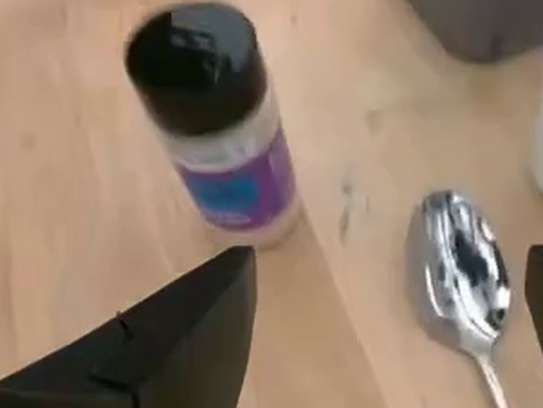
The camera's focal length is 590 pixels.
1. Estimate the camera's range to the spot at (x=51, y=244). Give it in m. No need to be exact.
0.29 m
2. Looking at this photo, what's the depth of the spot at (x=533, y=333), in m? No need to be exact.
0.23 m
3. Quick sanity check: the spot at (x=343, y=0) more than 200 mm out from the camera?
Yes
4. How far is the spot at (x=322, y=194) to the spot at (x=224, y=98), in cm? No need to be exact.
11 cm
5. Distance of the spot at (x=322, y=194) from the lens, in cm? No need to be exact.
28 cm
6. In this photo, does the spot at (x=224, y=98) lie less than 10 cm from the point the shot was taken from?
No
